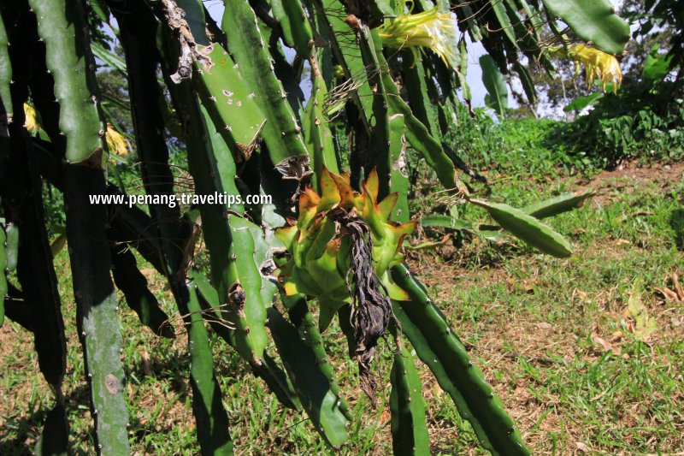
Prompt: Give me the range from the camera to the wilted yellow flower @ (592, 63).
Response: Approx. 2.04 meters

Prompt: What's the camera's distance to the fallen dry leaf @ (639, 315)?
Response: Approx. 2.18 meters

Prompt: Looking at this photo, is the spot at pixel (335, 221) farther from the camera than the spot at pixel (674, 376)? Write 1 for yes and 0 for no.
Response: 0

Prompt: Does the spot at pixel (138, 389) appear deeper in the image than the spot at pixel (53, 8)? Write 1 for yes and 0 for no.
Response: 1

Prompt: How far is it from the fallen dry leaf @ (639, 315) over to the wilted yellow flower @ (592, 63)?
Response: Approx. 0.61 meters

